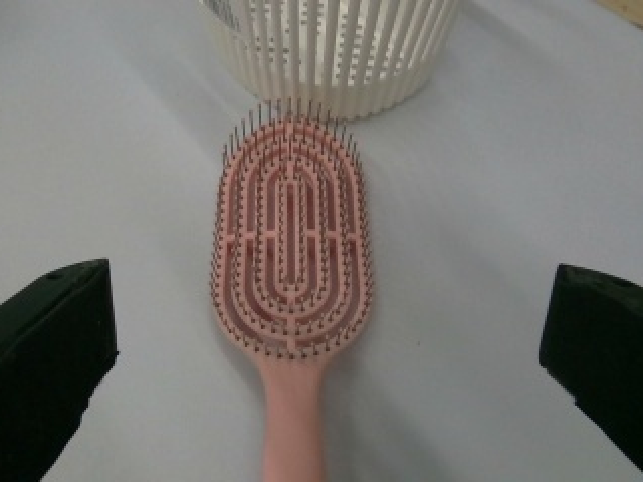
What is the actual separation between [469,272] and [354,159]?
7.6cm

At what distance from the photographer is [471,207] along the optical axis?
22.5cm

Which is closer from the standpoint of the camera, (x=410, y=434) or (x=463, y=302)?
(x=410, y=434)

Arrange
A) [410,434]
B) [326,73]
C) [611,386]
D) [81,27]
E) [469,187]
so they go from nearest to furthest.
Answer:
[611,386], [410,434], [326,73], [469,187], [81,27]

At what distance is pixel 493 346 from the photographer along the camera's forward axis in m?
0.197

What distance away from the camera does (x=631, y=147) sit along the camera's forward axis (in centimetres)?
24.5

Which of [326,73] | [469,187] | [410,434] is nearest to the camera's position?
[410,434]

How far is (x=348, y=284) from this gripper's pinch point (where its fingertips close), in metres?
0.082

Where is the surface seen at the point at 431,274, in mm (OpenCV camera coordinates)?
(50, 15, 209)

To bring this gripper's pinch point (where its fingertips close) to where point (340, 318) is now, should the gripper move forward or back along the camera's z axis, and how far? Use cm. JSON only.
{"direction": "forward", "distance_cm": 7.0}

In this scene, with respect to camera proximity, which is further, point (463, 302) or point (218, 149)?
point (218, 149)

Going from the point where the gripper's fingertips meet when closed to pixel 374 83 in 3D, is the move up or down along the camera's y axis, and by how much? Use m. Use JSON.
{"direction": "up", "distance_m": 0.083}

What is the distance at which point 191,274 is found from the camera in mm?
203

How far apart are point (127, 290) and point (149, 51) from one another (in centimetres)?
15.5

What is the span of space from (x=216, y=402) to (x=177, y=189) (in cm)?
10.8

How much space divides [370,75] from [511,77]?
10.2 centimetres

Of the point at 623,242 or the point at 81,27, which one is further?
the point at 81,27

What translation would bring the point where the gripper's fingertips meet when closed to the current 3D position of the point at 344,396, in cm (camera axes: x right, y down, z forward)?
(1.1, 5.9, 7.1)

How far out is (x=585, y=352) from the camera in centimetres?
8.5

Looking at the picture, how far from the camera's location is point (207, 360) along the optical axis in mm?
187

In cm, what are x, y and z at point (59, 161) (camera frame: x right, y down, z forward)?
(-14.3, -4.3, 22.5)

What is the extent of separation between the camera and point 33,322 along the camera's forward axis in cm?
6.2

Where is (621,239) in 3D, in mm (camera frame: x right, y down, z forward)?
(143, 0, 222)

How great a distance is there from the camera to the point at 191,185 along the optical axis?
0.730 feet

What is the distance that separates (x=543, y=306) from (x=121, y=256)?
0.649ft

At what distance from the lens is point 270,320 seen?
0.600 ft

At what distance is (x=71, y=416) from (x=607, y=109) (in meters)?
0.291
